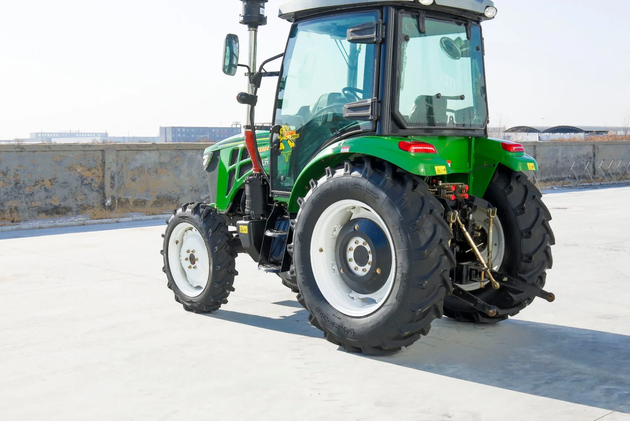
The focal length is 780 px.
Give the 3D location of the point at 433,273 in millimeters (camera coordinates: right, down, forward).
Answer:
(795, 419, 5203)

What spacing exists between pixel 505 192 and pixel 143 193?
38.9 ft

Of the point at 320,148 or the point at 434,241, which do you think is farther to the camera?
the point at 320,148

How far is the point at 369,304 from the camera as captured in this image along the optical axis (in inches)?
225

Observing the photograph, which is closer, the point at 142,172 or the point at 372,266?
the point at 372,266

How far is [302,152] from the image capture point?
20.9 ft

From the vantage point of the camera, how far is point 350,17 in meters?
5.99

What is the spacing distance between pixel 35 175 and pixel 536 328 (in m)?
11.6

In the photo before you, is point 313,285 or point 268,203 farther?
point 268,203

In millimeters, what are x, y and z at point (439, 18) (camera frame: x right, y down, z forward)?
(982, -1517, 6056)

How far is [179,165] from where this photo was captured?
17.5 meters

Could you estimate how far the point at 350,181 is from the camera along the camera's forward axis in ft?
18.0

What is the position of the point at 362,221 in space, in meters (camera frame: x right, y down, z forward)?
(0.34, 0.08, 5.63)

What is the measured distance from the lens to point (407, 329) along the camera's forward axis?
527 centimetres

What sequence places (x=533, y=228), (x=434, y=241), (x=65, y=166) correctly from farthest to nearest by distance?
(x=65, y=166) → (x=533, y=228) → (x=434, y=241)

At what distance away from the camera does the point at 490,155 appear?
625cm

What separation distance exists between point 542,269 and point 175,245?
3.29 metres

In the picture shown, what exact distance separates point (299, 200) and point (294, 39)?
4.49 feet

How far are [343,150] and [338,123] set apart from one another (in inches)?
20.1

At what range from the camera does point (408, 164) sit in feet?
17.3

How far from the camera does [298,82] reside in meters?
6.43

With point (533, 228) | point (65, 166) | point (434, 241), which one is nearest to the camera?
point (434, 241)

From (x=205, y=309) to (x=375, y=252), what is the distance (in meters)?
2.12
